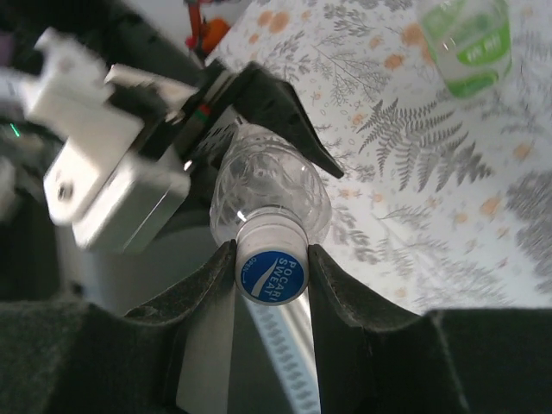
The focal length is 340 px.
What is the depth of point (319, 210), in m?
0.177
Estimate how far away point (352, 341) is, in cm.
6.3
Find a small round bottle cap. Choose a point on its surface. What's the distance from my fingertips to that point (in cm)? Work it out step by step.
Where the fingertips would meet: pixel (273, 249), depth ≈ 14.9 cm
Small round bottle cap: pixel (271, 259), depth ≈ 12.8 cm
Forward = object depth - fingertip depth = 12.8 - 14.9 = -2.1 cm
Right of the fingertips ≈ -0.1 cm
Down from the fingertips ≈ 0.1 cm
Straight-line distance = √(forward² + right² + down²) = √((-2.1)² + (-0.1)² + 0.1²) = 2.1 cm
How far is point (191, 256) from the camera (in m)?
0.556
